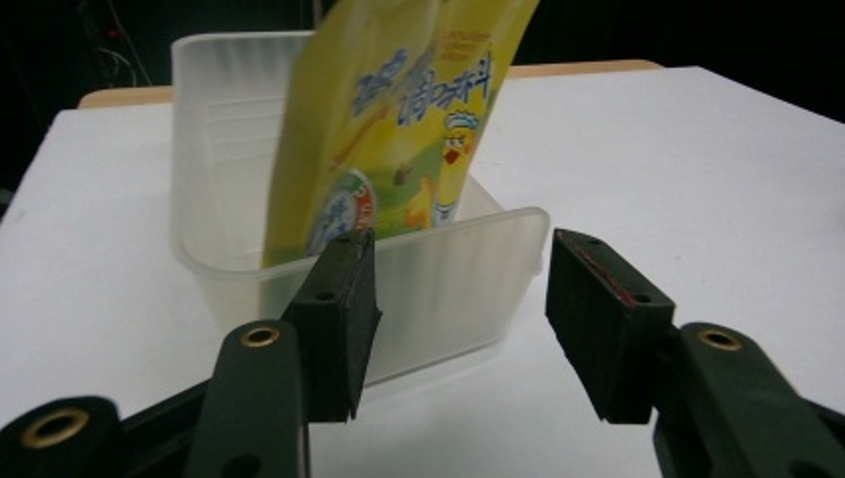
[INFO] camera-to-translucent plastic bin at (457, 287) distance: 171mm
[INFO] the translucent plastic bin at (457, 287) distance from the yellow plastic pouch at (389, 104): 74mm
